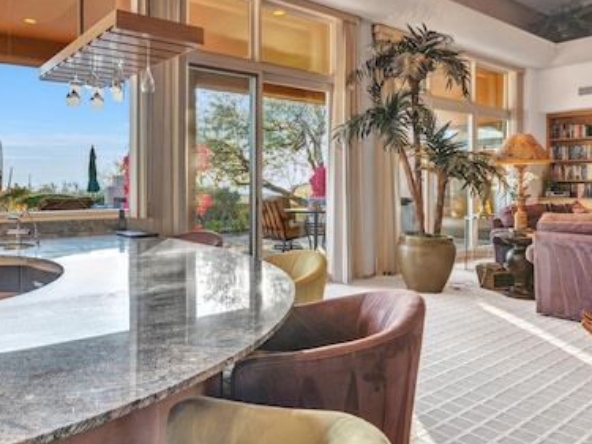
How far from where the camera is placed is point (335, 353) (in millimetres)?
1359

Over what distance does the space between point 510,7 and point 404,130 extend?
451cm

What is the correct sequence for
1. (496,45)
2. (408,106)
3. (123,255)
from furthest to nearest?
(496,45)
(408,106)
(123,255)

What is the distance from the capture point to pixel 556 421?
273 cm

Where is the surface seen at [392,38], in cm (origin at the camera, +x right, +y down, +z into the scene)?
(122, -237, 657)

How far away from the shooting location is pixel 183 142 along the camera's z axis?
452cm

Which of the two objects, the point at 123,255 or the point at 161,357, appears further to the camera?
the point at 123,255

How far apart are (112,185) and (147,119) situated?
642mm

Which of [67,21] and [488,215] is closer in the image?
[67,21]

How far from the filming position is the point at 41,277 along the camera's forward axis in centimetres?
251

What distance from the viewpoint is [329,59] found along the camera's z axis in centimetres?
605

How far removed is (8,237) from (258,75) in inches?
117

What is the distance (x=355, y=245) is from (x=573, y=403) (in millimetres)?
3429

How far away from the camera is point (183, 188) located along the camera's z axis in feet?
14.7

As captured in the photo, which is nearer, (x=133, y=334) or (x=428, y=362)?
(x=133, y=334)

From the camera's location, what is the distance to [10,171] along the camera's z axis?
141 inches

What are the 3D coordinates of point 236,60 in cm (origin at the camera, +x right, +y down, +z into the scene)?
(-61, -163, 499)

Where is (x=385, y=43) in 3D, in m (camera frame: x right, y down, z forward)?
(1.03, -2.08, 5.92)

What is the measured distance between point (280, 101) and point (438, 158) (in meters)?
1.80

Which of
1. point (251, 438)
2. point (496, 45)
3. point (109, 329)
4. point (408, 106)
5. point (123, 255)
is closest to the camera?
point (251, 438)

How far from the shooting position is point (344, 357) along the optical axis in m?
1.36

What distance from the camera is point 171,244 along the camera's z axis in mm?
2969

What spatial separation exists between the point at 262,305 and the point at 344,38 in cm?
514
